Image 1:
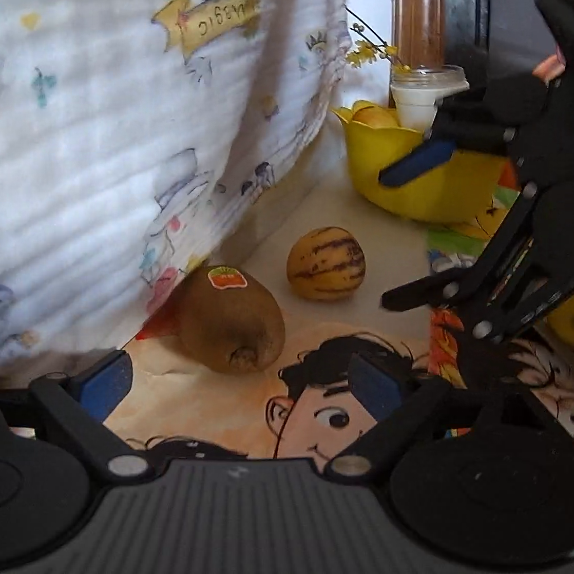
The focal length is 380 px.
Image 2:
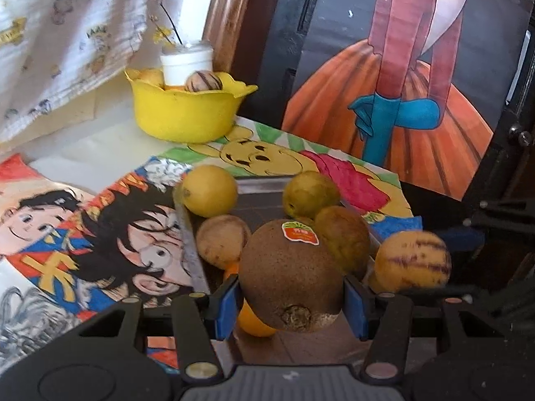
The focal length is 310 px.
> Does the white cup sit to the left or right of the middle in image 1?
right
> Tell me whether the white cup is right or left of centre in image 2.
left
